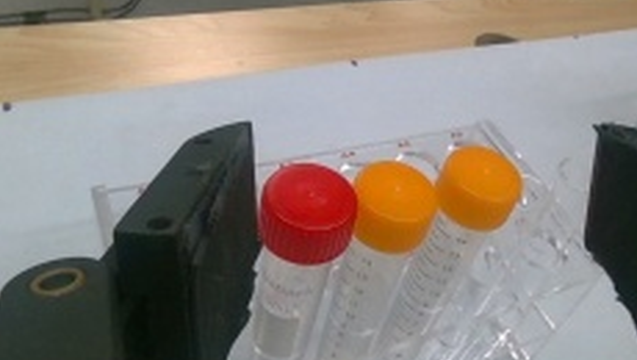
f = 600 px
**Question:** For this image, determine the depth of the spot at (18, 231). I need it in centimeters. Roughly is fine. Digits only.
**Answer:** 26

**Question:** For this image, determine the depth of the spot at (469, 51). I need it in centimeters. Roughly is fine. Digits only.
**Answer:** 42

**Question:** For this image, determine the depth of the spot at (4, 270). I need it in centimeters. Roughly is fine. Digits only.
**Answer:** 25

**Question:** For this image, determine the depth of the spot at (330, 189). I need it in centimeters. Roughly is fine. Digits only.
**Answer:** 13

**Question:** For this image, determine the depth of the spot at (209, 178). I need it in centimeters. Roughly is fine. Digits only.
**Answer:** 9

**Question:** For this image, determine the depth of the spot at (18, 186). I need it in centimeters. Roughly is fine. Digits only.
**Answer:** 28

